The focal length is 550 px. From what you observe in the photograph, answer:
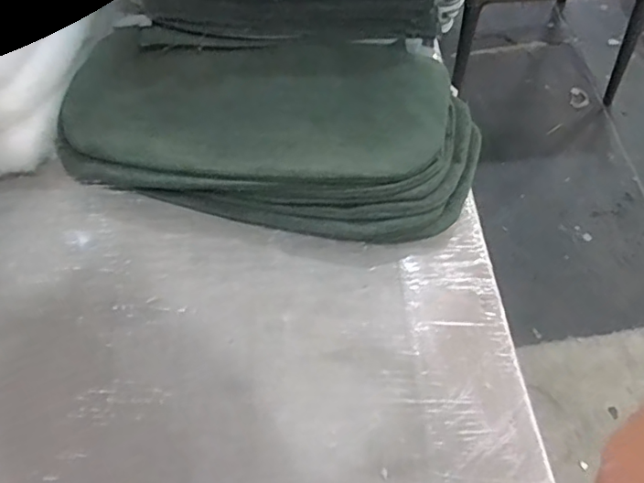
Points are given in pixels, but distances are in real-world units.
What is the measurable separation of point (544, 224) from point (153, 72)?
3.678ft

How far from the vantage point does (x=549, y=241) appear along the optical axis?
56.92 inches

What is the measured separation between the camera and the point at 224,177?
612mm

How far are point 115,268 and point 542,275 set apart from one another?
1.141m

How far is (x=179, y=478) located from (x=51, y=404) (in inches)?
5.83

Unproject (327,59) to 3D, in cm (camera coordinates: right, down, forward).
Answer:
(0.8, -24.0, 72.4)

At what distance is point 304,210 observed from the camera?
596 mm

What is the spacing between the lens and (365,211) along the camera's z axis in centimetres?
58.7

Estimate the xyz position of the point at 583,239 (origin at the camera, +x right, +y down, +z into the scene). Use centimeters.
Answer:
(67.8, -0.6, 143.0)

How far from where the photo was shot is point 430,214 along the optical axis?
1.942 feet

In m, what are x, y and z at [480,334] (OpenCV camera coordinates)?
(0.161, 0.094, 0.559)

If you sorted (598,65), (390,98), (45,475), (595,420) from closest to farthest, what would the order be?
(45,475) < (390,98) < (595,420) < (598,65)

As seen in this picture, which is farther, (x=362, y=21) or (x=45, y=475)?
(x=362, y=21)

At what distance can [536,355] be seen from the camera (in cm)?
127.4

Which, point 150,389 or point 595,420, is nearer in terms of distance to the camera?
point 150,389

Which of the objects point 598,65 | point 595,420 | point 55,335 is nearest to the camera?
point 55,335

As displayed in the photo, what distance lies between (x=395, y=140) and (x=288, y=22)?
0.240 m

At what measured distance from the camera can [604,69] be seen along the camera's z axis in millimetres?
1724

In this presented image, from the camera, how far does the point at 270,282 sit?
1.947 feet

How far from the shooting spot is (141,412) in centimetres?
52.9

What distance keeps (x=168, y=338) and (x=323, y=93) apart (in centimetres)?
35.4

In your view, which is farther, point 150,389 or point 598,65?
point 598,65

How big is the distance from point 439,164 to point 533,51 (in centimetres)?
140.7
